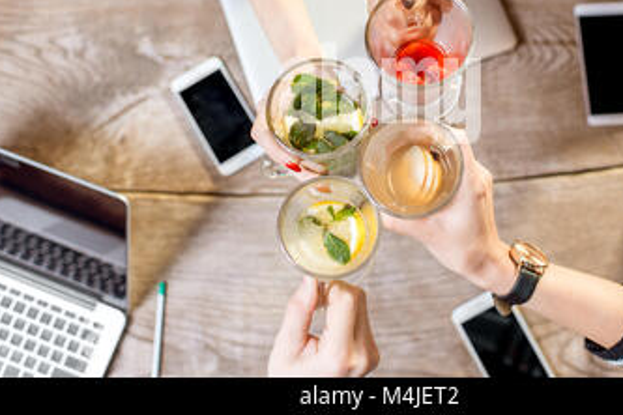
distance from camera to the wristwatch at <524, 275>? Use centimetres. Looks like 71.8 cm.
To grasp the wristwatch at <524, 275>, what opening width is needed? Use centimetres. 3.4 cm wide.
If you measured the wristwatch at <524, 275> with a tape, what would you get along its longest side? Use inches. It measures roughly 2.7 in.
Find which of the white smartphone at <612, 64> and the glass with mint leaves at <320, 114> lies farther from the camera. I'd go with the white smartphone.
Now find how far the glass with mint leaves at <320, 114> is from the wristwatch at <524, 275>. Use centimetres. It comes to 24.0 cm.
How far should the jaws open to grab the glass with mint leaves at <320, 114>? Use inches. Close to 3.6 in.
